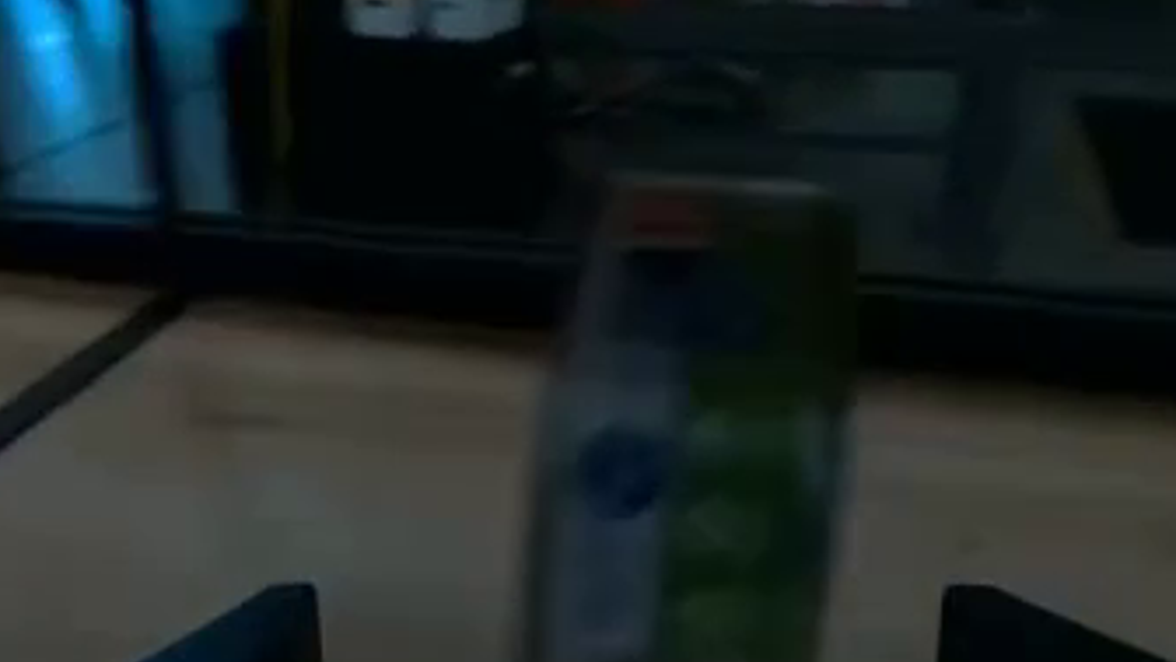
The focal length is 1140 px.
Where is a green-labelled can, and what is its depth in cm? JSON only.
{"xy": [680, 492], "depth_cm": 12.2}
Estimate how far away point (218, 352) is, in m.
0.301
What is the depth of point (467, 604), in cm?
20.6
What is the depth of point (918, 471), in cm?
24.1
